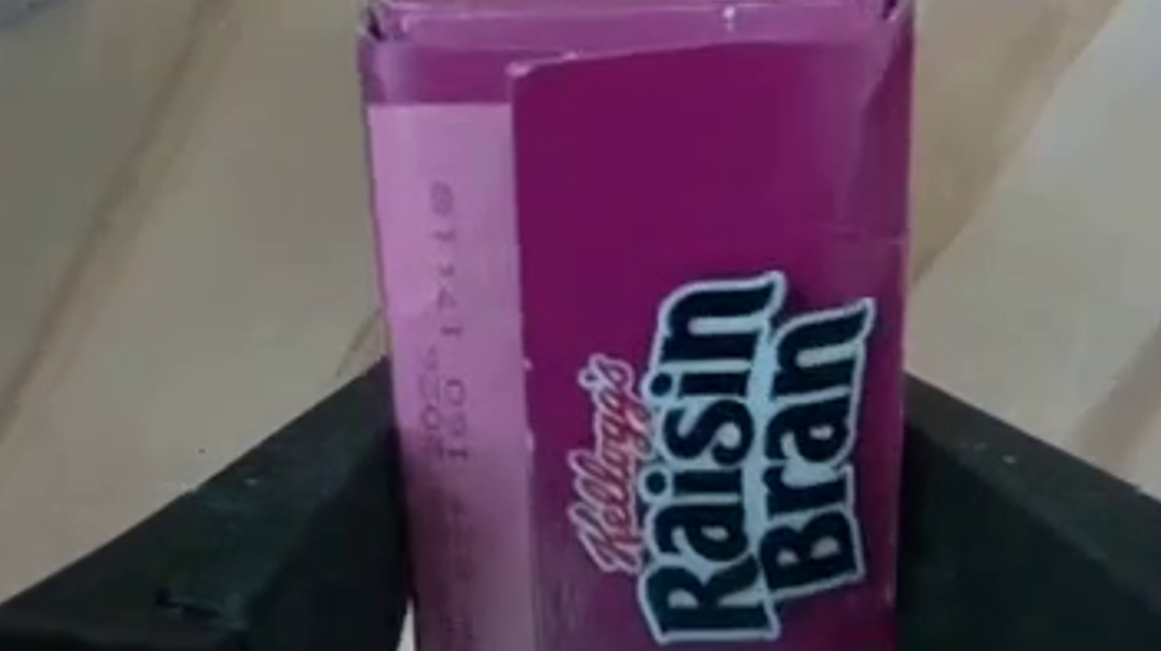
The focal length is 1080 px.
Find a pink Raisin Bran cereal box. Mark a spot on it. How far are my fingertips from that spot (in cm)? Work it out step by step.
Where the fingertips would meet: at (635, 402), depth ≈ 11.0 cm
Pink Raisin Bran cereal box: at (640, 110), depth ≈ 7.6 cm
Forward = object depth − fingertip depth = 7.6 − 11.0 = -3.4 cm
Right of the fingertips ≈ -0.3 cm
Down from the fingertips ≈ -2.6 cm
Straight-line distance = √(forward² + right² + down²) = √((-3.4)² + (-0.3)² + (-2.6)²) = 4.3 cm
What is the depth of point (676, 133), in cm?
7.6
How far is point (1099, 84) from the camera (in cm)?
19.6
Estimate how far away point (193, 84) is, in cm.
20.2
